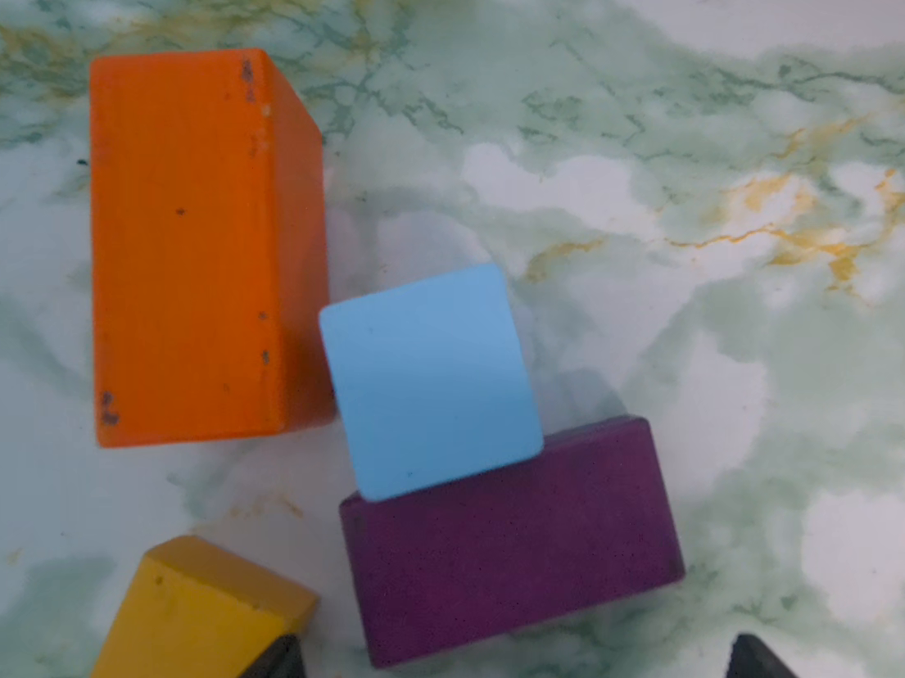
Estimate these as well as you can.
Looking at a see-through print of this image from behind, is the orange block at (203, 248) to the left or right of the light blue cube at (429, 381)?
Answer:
right
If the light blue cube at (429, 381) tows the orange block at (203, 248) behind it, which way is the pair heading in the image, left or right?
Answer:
right
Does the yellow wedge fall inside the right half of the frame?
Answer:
no
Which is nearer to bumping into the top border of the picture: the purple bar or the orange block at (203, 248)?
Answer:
the orange block
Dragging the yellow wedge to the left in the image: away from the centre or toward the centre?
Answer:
away from the centre
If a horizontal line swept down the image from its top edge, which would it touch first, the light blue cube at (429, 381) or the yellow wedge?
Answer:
the light blue cube
